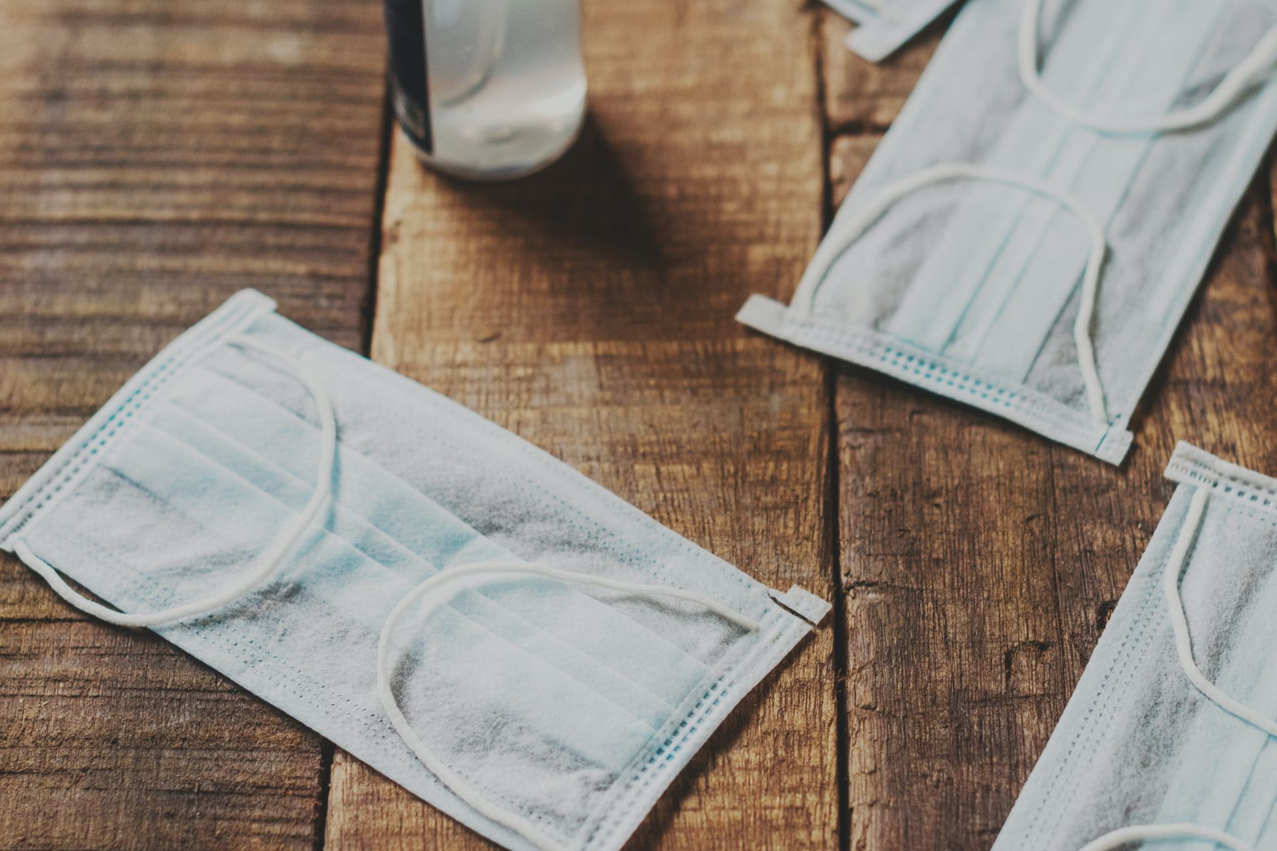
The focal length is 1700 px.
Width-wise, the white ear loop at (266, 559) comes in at 0.073 m.
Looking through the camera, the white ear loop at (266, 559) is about 0.410 m away.
